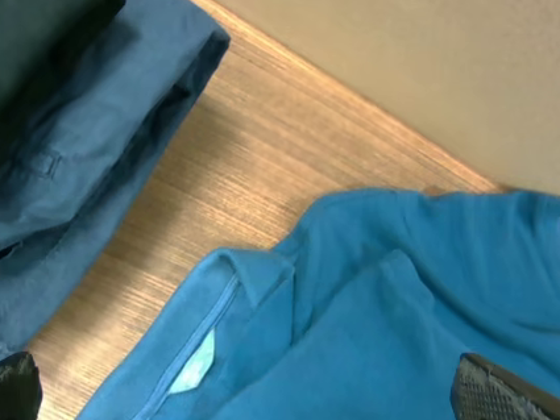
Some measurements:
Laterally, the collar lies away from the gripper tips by 5.0 centimetres to the left.
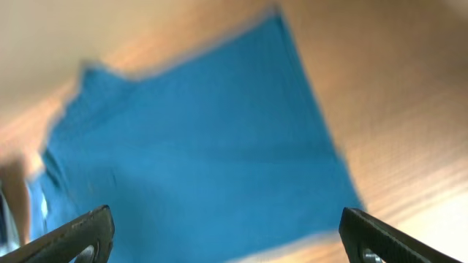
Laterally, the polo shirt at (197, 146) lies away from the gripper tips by 7.9 centimetres to the left.
